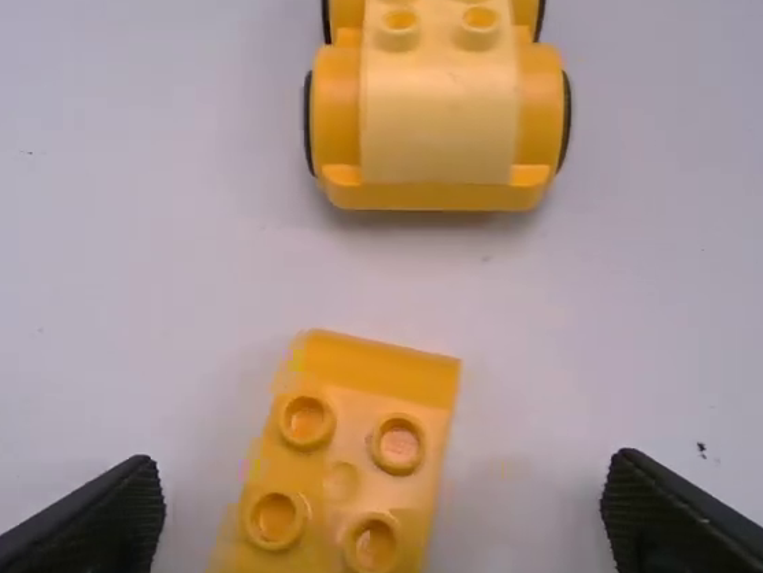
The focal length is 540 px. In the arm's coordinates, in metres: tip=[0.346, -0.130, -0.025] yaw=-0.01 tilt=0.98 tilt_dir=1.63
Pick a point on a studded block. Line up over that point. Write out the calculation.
Studded block: at (343, 491)
Spot straight below the gripper: (384, 483)
Offset right in the image ≈ -0.005 m
Offset up in the image ≈ -0.003 m
Image right, in the arm's axes = (cos(yaw), sin(yaw)) = (cos(-0.01), sin(-0.01)) = (1.000, -0.010)
Image up, in the arm's axes = (-sin(yaw), cos(yaw)) = (0.010, 1.000)
Move = offset right × image right + offset up × image up = -0.005 × (1.000, -0.010) + (-0.003) × (0.010, 1.000) = (-0.005, -0.003) m
Goal = tip + move = (0.346, -0.130) + (-0.005, -0.003) = (0.341, -0.133) m
Length of the move = √((-0.005)² + (-0.003)²) = 0.006 m
Lined up before moving (within 0.02 m)? 0.006 < 0.02, so yes
